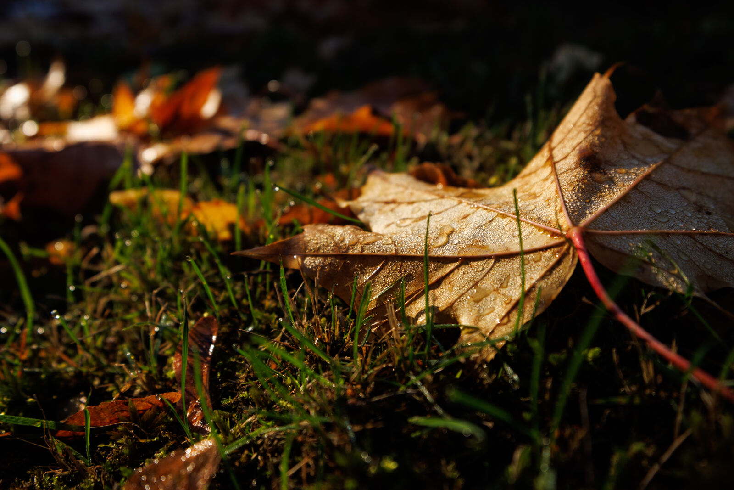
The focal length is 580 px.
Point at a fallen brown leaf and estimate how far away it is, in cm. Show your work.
Pixel: (377, 109)
Endpoints: (293, 121), (453, 114)
Size in the image = √((453 - 293)² + (121 - 114)²) = 160 px
Physical size ≈ 8.2 cm
Distance = focal length · physical size / size in the image = 580 · 8.2 / 160 = 29.7 cm
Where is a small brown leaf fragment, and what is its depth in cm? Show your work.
Pixel: (117, 412)
Endpoints: (53, 434), (180, 394)
Size in the image = √((180 - 53)² + (434 - 394)²) = 133 px
Physical size ≈ 3.8 cm
Distance = focal length · physical size / size in the image = 580 · 3.8 / 133 = 16.6 cm
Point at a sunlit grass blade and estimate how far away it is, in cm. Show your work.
Pixel: (185, 357)
Endpoints: (182, 291), (188, 433)
Size in the image = √((188 - 182)² + (433 - 291)²) = 142 px
Physical size ≈ 4.0 cm
Distance = focal length · physical size / size in the image = 580 · 4.0 / 142 = 16.3 cm
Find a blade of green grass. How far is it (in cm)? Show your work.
Pixel: (425, 290)
Endpoints: (427, 356), (429, 211)
Size in the image = √((429 - 427)² + (356 - 211)²) = 145 px
Physical size ≈ 3.7 cm
Distance = focal length · physical size / size in the image = 580 · 3.7 / 145 = 14.8 cm
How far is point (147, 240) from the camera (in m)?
0.224
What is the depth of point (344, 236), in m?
0.168
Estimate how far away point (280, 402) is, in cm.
15.1
